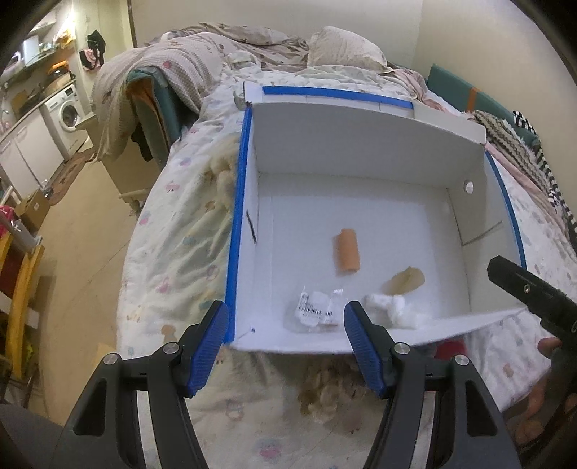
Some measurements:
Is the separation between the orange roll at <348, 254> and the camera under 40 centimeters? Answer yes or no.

yes

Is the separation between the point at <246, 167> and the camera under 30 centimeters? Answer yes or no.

yes

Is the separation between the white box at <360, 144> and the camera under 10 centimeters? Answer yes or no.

no

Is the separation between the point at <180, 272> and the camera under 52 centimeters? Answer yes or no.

yes

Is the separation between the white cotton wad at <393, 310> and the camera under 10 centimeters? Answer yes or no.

no

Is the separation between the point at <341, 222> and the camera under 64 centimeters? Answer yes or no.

yes

